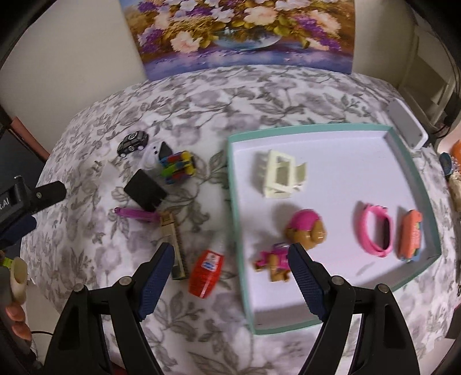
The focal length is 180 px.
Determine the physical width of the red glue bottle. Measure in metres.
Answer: 0.030 m
